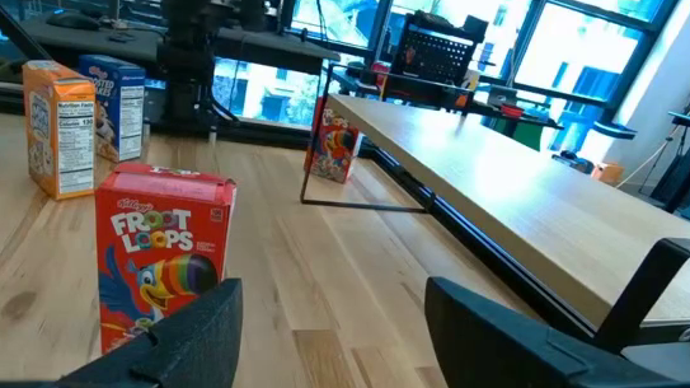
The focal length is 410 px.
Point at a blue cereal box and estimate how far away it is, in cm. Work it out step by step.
Pixel: (118, 76)
Opposite edges: (111, 57), (111, 159)
Size in pixels = 159 - 57 = 102 px
Actual size ~ 12.8 cm
Distance from the camera = focal length * actual size / size in pixels = 410 * 12.8 / 102 = 51.5 cm
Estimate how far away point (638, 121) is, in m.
3.99
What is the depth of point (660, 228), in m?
0.28
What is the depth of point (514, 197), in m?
0.27
